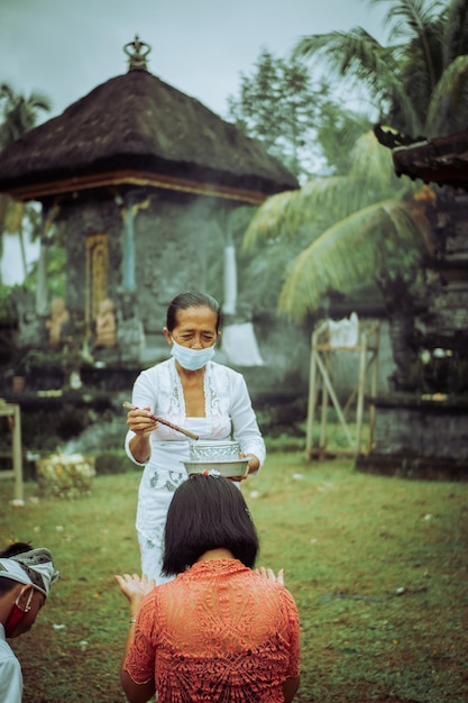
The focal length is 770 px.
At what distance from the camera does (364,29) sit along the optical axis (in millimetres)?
12789

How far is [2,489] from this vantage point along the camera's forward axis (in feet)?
28.9

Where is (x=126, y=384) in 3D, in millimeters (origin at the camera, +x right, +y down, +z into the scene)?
(-1625, 499, 11641)

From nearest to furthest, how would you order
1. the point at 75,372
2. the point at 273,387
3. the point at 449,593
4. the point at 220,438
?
the point at 220,438
the point at 449,593
the point at 75,372
the point at 273,387

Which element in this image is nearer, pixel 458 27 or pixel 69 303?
pixel 458 27

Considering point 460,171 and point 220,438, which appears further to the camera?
point 460,171

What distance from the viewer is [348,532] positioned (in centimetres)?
666

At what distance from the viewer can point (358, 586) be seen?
5.16m

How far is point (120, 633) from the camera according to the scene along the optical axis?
435cm

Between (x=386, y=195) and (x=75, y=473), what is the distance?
35.2ft

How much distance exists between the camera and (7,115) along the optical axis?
72.5 feet

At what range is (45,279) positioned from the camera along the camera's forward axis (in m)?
14.8

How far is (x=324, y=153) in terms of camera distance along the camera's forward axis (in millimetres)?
18516

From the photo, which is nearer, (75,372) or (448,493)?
(448,493)

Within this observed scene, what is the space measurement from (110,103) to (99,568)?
30.0 feet

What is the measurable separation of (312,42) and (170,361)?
420 inches

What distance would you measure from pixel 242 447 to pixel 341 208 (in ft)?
45.6

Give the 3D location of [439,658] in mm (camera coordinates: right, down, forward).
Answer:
(1042, 1557, 3916)

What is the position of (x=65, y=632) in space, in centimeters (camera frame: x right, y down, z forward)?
(-95, 158, 435)

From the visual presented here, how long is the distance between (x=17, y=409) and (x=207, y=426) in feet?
15.8

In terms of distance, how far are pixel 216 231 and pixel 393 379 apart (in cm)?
1071

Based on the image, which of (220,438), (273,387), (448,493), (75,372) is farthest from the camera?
(273,387)

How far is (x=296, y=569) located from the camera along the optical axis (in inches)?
217
